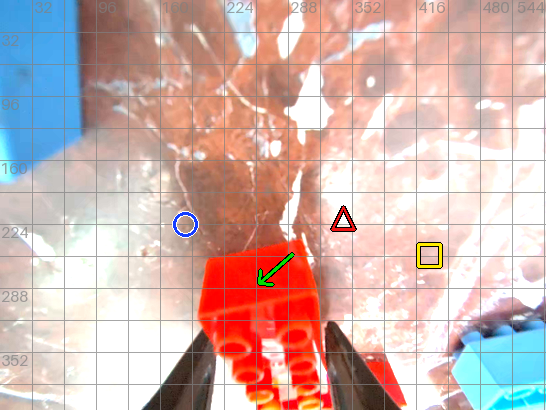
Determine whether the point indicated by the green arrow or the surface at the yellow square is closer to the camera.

point indicated by the green arrow

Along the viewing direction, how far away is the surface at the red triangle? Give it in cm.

7.1

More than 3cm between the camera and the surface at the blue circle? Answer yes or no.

Yes

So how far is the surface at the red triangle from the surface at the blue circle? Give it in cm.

4.7

